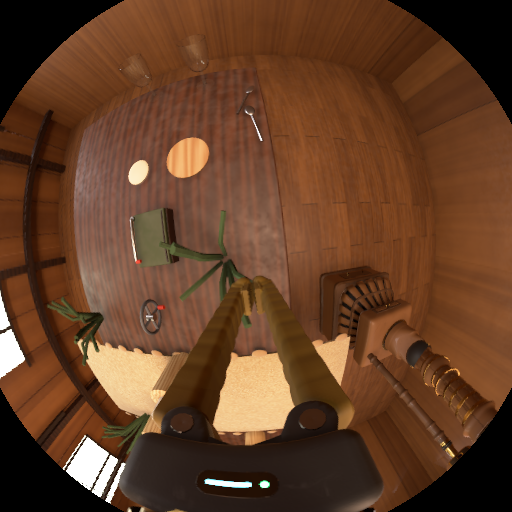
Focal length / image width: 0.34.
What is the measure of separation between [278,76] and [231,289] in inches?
83.90

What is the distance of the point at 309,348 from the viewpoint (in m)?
0.082

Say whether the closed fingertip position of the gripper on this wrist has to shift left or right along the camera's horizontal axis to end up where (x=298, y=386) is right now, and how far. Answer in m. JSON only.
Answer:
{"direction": "right", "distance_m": 0.022}

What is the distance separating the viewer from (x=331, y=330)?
1.152 m

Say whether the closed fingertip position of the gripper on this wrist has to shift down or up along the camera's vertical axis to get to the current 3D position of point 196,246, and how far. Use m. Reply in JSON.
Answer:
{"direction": "up", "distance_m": 0.080}

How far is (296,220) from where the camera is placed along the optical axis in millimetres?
1317

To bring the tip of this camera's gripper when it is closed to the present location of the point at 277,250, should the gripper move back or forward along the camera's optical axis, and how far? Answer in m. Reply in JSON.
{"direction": "forward", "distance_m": 0.330}

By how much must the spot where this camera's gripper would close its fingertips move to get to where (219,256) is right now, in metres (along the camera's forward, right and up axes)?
(0.262, -0.101, 0.047)

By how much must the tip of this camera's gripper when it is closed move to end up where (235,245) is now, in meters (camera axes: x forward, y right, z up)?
(0.325, -0.062, 0.082)

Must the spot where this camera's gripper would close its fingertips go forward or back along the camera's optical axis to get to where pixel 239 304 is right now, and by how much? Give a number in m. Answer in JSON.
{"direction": "back", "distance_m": 0.051}

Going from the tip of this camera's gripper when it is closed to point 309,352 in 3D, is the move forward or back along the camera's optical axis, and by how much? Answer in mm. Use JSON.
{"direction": "back", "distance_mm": 149}

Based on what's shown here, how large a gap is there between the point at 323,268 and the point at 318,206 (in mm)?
514

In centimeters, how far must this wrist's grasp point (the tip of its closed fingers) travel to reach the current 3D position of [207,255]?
22.2

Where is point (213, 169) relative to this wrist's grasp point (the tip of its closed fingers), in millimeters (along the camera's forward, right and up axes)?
(289, -138, 337)

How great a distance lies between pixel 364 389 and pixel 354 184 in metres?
2.712

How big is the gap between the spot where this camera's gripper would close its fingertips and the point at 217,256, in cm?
27.2

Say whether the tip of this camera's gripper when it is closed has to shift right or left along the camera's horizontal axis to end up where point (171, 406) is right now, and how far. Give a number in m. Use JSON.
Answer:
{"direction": "left", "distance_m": 0.031}

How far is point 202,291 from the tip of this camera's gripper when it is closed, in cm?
39.4

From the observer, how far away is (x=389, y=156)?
123.9 cm

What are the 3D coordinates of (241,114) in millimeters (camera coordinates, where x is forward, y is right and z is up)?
(488, -53, 521)
